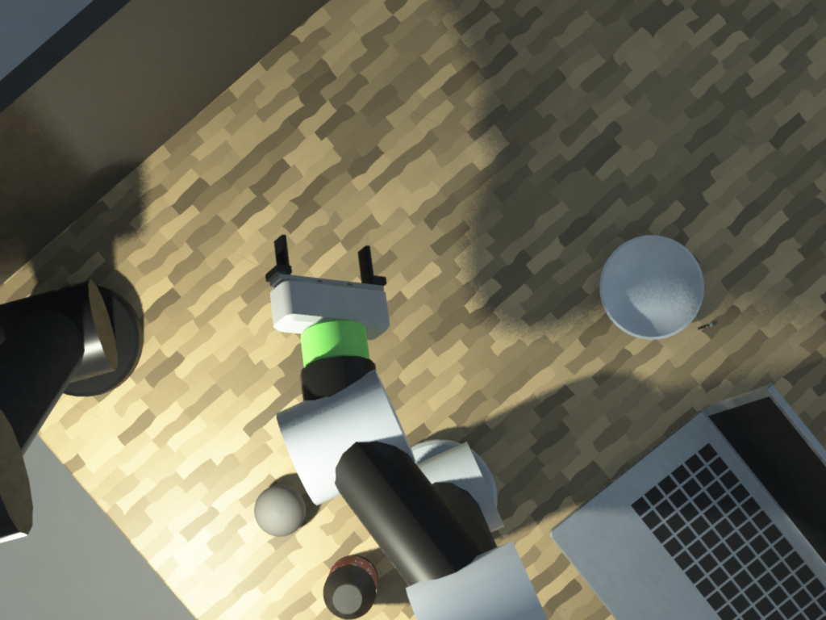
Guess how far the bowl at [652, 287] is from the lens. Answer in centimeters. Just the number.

194

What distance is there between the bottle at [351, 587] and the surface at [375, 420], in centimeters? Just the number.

23

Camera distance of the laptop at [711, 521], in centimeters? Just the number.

193

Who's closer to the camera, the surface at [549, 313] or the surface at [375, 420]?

surface at [375, 420]

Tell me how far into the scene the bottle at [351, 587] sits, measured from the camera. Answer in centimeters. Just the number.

178

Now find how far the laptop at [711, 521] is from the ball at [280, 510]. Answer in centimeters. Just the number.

48

